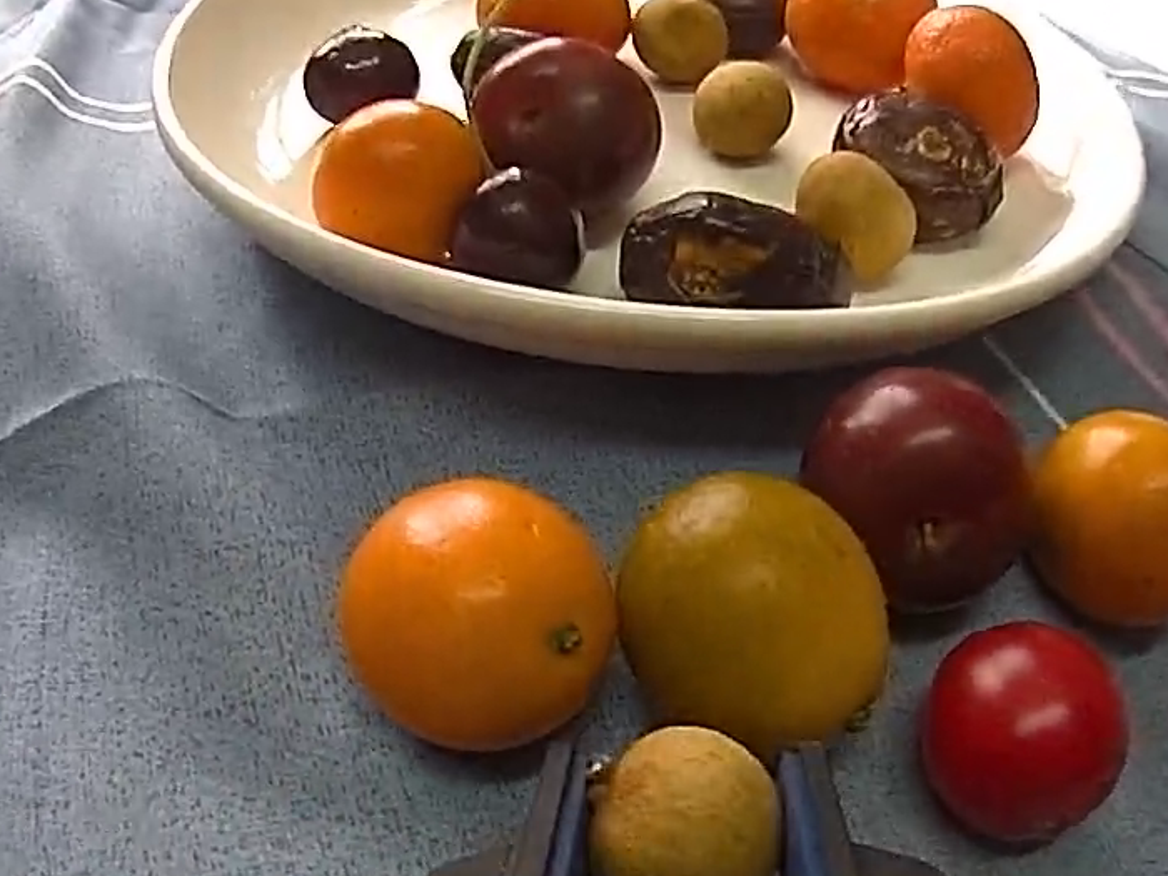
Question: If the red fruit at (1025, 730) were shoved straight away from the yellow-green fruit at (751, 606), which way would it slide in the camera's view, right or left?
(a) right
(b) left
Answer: (a) right

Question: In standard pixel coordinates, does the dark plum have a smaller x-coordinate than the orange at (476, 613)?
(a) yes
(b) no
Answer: (b) no

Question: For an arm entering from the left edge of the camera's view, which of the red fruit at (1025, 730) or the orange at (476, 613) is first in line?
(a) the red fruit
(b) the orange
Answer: (b) the orange

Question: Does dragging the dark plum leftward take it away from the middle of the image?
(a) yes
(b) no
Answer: (b) no

